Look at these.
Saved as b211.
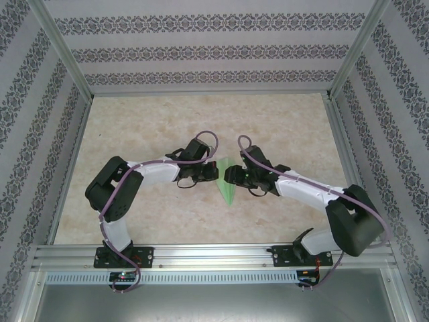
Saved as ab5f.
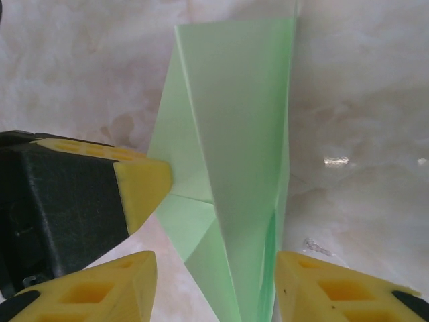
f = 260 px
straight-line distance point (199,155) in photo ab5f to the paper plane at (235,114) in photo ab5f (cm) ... 3.4
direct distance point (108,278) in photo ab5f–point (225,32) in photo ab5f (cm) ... 14.6
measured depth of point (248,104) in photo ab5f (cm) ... 15.3
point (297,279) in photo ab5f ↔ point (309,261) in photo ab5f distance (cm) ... 1.2
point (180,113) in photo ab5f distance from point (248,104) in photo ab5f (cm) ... 4.8
